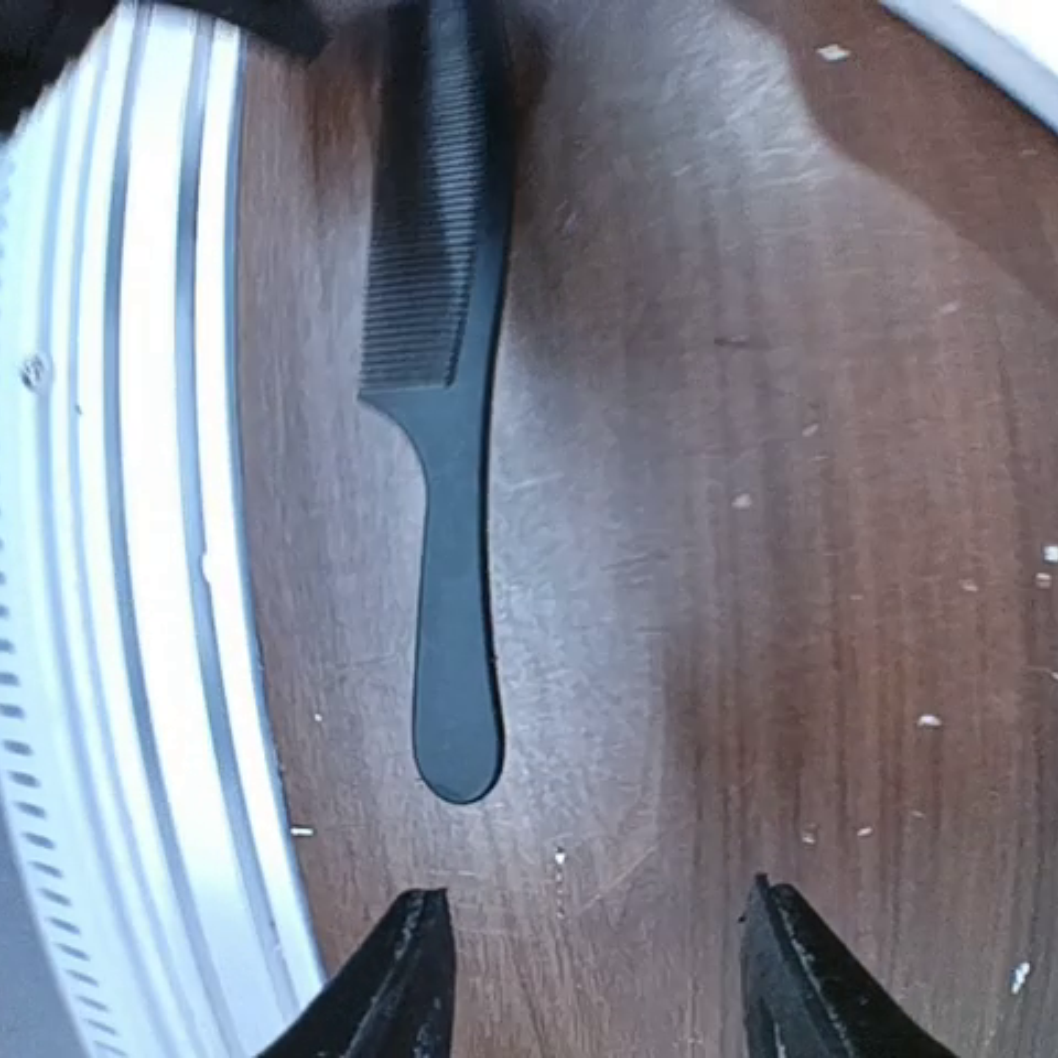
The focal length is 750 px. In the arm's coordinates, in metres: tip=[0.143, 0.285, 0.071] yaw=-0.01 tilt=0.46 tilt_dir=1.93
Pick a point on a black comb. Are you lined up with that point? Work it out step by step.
Black comb: at (444, 203)
Going straight down, the gripper lands at: (647, 782)
Gap right in the image: about -0.043 m
Gap up in the image: about 0.131 m
Image right, in the arm's axes = (cos(yaw), sin(yaw)) = (cos(-0.01), sin(-0.01)) = (1.000, -0.010)
Image up, in the arm's axes = (-sin(yaw), cos(yaw)) = (0.010, 1.000)
Move = gap right * image right + gap up * image up = -0.043 * (1.000, -0.010) + 0.131 * (0.010, 1.000) = (-0.042, 0.131) m
Target = tip + move = (0.143, 0.285) + (-0.042, 0.131) = (0.101, 0.416) m
Distance to move = sqrt((-0.042)^2 + 0.131^2) = 0.138 m
Lined up (within 0.02 m)? 0.138 >= 0.02, so no
